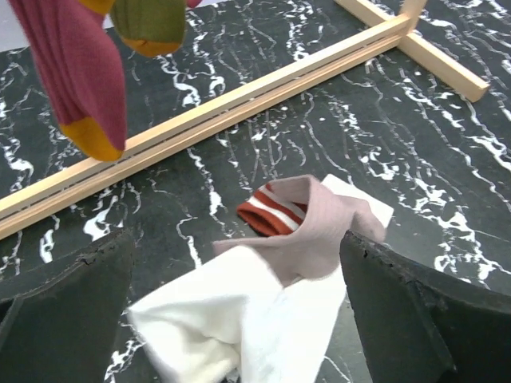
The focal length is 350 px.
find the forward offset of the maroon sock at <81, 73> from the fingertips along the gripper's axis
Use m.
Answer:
The maroon sock at <81, 73> is 0.138 meters ahead.
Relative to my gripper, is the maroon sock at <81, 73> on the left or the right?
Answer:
It's left for the maroon sock at <81, 73>.
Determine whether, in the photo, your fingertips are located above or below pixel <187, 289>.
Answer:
In the photo, the fingertips are above pixel <187, 289>.
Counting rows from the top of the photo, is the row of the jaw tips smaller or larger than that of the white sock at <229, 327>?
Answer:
The row number is smaller for the jaw tips.
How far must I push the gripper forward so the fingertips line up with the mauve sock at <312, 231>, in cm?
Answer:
6.3 centimeters forward.
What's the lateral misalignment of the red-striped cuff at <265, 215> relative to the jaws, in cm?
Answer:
That's 2.5 centimeters right.
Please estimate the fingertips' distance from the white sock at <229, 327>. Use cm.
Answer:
Around 14.7 centimeters to the white sock at <229, 327>.
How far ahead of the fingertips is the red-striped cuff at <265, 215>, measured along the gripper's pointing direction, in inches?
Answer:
4.6 inches.
